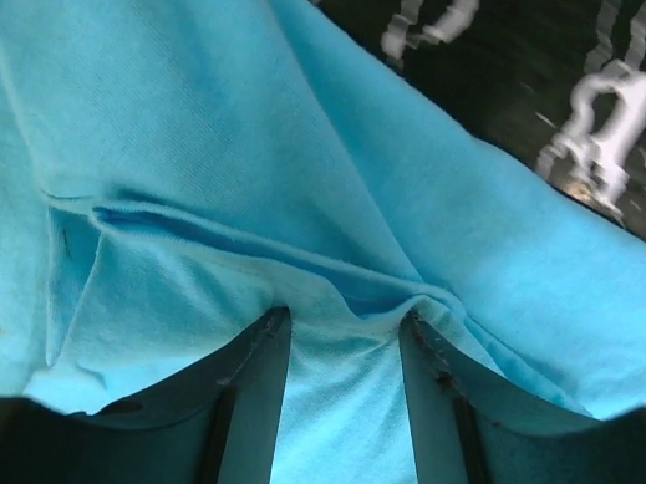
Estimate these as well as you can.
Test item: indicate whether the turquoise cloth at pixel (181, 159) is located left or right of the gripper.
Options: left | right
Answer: left
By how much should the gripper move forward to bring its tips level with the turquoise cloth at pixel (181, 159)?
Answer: 0.7 inches
